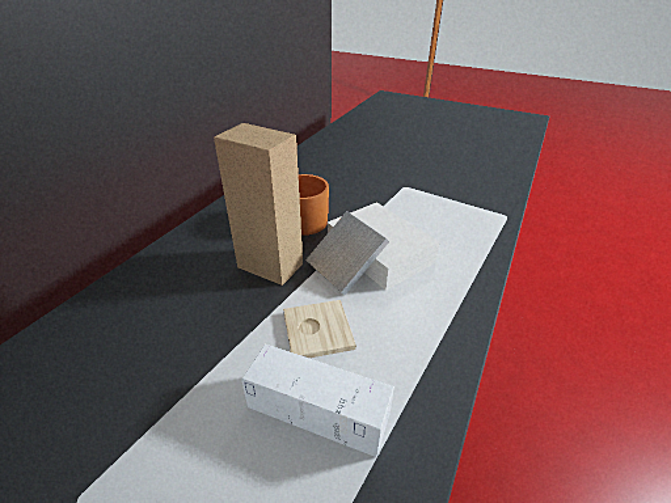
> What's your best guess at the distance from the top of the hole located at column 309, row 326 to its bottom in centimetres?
approximately 0.5 cm
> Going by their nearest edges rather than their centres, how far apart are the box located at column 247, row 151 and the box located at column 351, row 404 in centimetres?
approximately 14.4 cm
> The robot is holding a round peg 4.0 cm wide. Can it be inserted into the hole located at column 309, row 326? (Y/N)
N
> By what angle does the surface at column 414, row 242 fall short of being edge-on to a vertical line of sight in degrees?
approximately 90°
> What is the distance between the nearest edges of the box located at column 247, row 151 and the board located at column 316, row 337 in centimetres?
approximately 5.3 cm
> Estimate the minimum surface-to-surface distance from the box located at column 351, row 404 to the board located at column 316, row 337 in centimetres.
approximately 2.3 cm
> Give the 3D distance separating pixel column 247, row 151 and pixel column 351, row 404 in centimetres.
approximately 29.4 cm
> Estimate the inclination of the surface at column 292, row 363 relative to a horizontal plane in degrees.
approximately 0°
